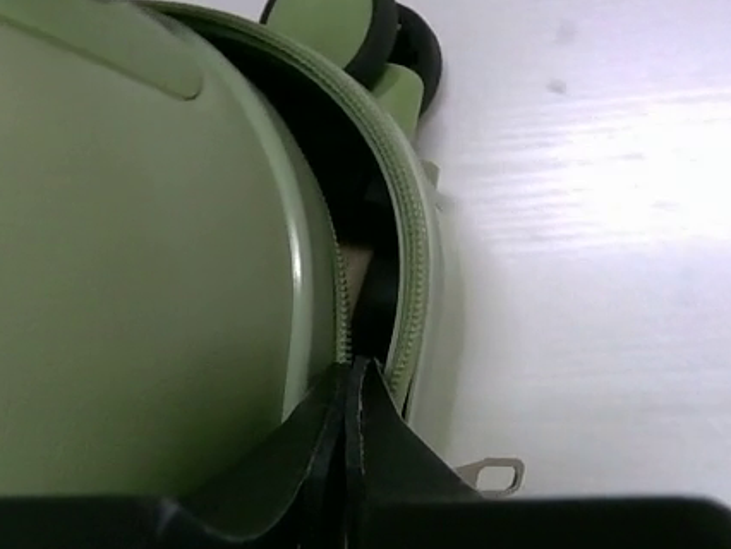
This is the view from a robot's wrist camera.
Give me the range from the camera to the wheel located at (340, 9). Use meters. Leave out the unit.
0.238
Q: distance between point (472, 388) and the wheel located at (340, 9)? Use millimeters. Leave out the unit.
148
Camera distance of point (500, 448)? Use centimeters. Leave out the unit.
25.9
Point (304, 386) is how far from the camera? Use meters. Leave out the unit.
0.129
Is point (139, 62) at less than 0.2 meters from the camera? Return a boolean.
True
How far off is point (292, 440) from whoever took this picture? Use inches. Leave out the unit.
3.8
